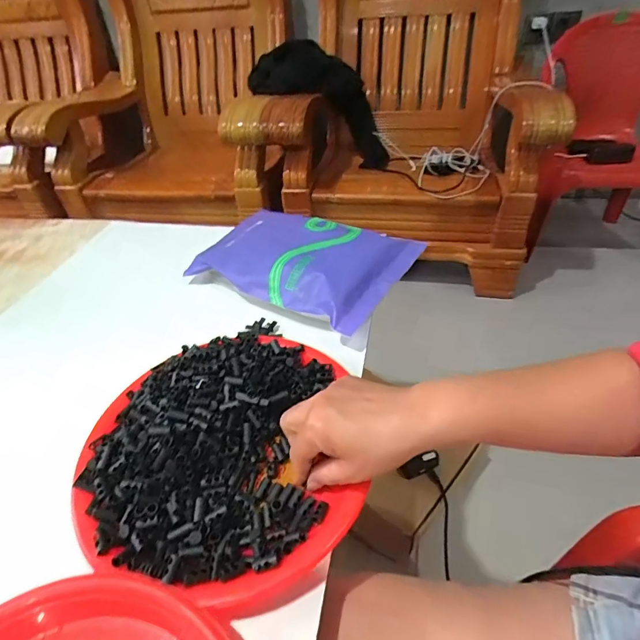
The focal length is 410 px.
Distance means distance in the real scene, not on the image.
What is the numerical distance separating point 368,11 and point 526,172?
3.359 feet

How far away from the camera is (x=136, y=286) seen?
2.425 feet

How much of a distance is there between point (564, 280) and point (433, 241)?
1.655 ft

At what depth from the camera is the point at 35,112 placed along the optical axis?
127.7 centimetres

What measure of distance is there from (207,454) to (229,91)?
166.6cm

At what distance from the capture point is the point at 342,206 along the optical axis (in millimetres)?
1241

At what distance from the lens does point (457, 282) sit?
4.508ft

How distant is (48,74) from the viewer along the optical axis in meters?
1.710

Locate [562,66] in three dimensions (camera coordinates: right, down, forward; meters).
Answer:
(0.758, -0.792, 1.290)

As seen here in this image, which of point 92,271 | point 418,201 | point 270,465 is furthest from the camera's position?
point 418,201

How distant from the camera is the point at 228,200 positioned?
130.7 cm

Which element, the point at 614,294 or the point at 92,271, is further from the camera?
the point at 614,294

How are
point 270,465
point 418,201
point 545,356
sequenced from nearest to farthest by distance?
point 270,465 → point 418,201 → point 545,356

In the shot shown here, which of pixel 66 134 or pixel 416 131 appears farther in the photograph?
pixel 416 131

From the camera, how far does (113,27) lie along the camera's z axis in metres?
1.622

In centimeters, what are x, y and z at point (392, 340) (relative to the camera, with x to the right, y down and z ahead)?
(26.6, 7.5, 151.5)

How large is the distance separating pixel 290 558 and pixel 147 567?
3.98 inches

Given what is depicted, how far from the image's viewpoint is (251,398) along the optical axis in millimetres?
389

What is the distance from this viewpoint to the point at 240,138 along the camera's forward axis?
46.30 inches

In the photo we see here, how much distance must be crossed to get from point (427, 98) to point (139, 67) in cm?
112.6

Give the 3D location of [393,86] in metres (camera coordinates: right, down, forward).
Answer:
(0.280, -0.889, 1.569)

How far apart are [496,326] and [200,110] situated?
1463 millimetres

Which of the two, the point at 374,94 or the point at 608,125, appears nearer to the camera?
the point at 608,125
